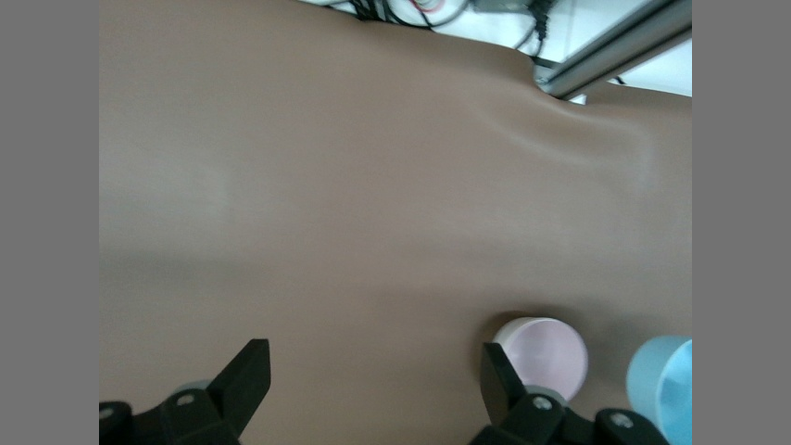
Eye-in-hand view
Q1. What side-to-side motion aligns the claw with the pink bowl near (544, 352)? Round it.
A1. I'd say 21 cm right.

